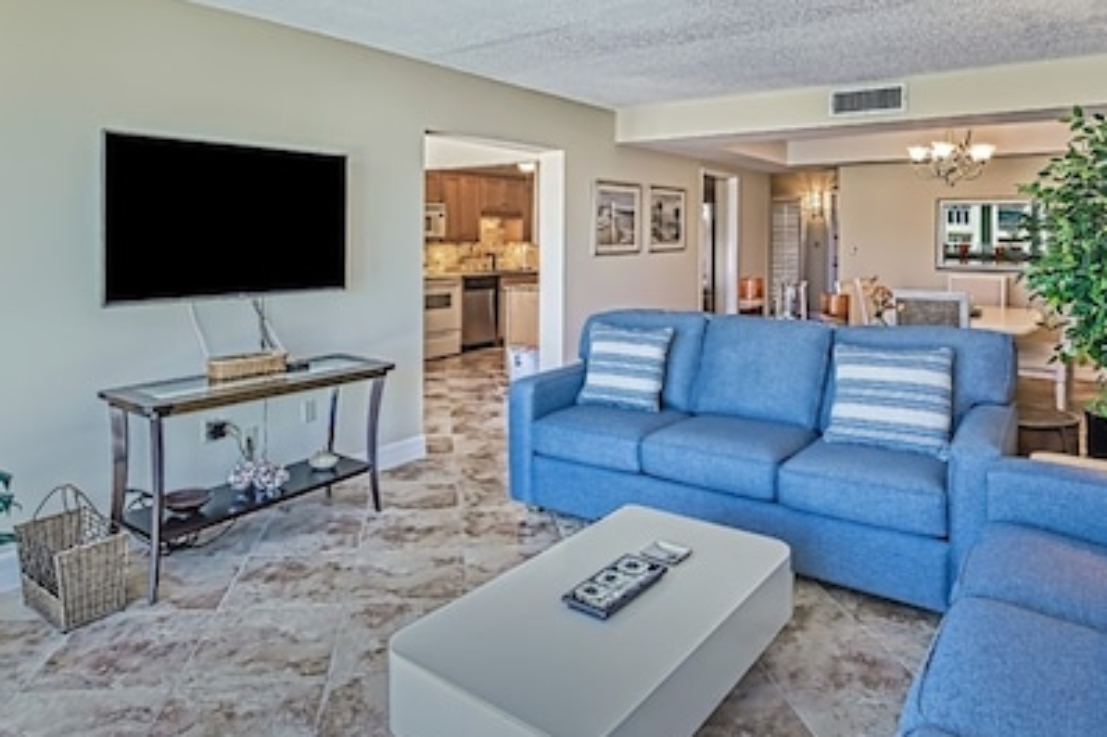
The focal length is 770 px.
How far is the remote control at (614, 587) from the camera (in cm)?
216.8
